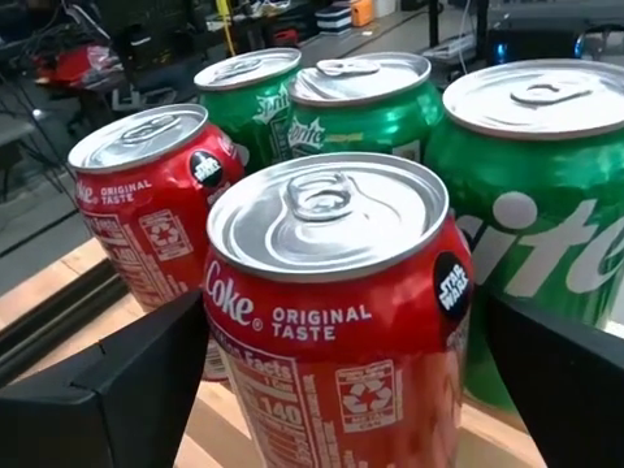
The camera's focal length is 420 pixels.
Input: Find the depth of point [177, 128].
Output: approximately 159 millimetres
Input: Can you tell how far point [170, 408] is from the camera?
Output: approximately 82 millimetres
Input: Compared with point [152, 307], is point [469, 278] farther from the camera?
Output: no
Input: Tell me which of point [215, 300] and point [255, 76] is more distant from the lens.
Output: point [255, 76]
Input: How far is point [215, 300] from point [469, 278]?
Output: approximately 56 millimetres
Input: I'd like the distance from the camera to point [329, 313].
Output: approximately 78 millimetres
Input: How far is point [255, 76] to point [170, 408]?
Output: approximately 151 millimetres
